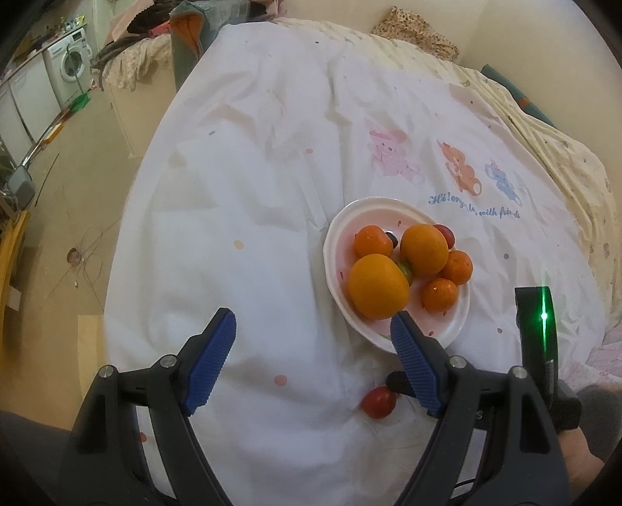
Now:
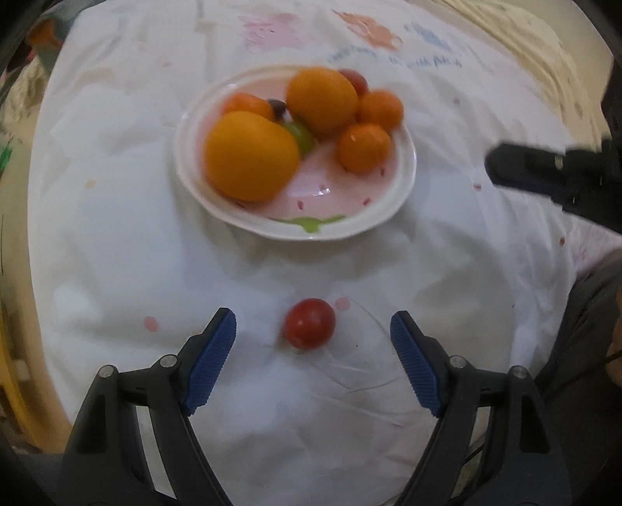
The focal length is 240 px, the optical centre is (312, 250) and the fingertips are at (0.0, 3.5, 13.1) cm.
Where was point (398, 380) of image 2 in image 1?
[413, 447]
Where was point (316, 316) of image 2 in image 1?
[388, 399]
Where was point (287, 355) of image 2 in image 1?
[359, 419]
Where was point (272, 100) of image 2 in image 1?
[389, 233]
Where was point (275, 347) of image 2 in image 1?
[353, 412]
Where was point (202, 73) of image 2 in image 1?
[339, 180]
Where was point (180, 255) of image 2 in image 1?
[313, 340]
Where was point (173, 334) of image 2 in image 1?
[295, 391]
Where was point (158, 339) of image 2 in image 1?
[281, 392]
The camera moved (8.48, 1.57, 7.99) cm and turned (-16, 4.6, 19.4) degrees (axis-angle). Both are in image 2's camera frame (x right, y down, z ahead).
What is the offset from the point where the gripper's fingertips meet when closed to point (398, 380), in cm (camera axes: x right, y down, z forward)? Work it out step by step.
Match in image 1: (413, 447)
Lens distortion: too large to triangulate
Depth ≈ 13.7 cm
Right of the camera ≈ 5.8 cm
Down from the camera ≈ 8.8 cm
From the fingertips = (right, down, depth) - fingertips = (5.8, 8.8, 13.7) - (0.0, 3.5, 13.1) = (5.8, 5.3, 0.6) cm
Is that point where the fingertips would close? no
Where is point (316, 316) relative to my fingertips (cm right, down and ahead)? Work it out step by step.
Match in image 1: (388, 399)
Lens distortion: too large to triangulate
Depth ≈ 13.3 cm
Right of the camera = (x - centre x) × depth / focal length = (316 - 312) × 13.3 / 240 = 0.2 cm
Down from the camera = (y - centre y) × depth / focal length = (316 - 250) × 13.3 / 240 = 3.7 cm
From the fingertips = (right, down, depth) - fingertips = (0.2, 3.7, 13.3) - (0.0, 3.5, 13.1) = (0.2, 0.2, 0.2) cm
Is that point where the fingertips would close? yes
